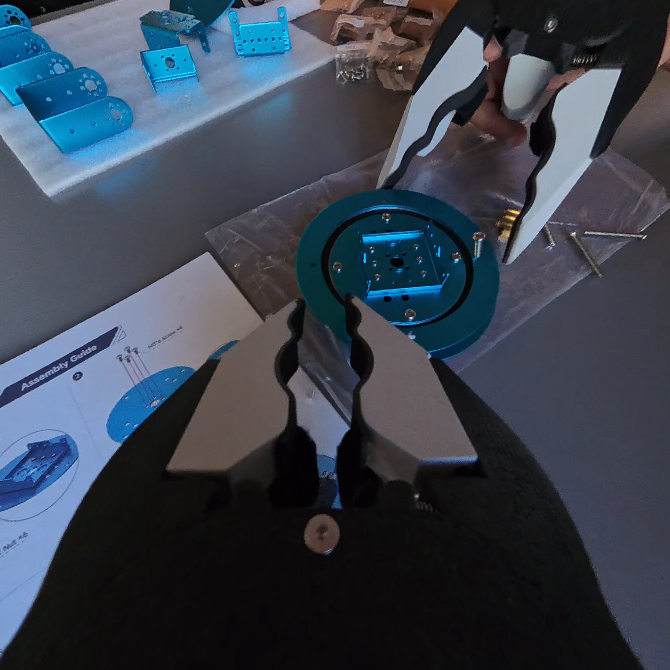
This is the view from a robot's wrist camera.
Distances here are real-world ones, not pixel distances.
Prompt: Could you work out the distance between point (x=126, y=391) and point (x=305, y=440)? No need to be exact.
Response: Roughly 10 cm

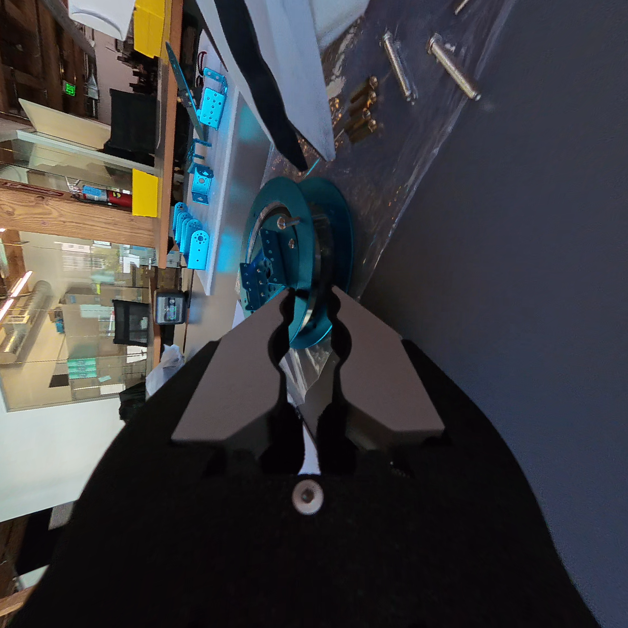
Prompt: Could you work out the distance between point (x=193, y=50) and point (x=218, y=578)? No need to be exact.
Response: Roughly 150 cm

